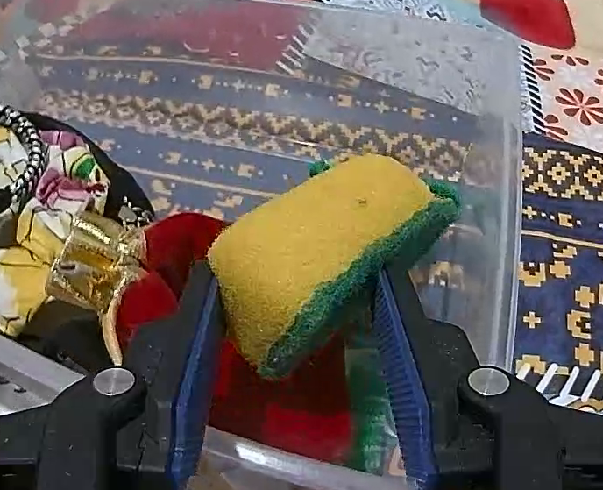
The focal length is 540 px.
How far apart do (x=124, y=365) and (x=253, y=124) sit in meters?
0.187

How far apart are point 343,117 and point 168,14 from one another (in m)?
0.093

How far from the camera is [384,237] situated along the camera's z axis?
4.95 inches

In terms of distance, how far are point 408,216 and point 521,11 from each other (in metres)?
0.381

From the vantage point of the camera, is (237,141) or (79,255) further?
(237,141)

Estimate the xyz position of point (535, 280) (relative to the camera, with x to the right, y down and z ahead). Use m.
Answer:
(0.093, 0.017, 0.202)

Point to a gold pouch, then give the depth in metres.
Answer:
(94,261), 0.133 metres

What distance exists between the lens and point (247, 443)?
4.12 inches

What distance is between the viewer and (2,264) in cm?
15.9

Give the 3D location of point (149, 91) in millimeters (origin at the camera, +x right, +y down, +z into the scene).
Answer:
(-81, -79, 271)

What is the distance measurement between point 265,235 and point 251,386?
0.124ft

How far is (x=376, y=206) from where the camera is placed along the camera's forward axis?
132mm

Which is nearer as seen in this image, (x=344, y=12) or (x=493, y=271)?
(x=493, y=271)

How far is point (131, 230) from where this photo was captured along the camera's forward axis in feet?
0.468

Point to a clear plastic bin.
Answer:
(501, 200)

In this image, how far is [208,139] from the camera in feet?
0.824

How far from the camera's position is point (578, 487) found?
69 mm

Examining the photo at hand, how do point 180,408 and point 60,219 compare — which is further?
point 60,219

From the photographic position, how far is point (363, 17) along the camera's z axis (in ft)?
0.627
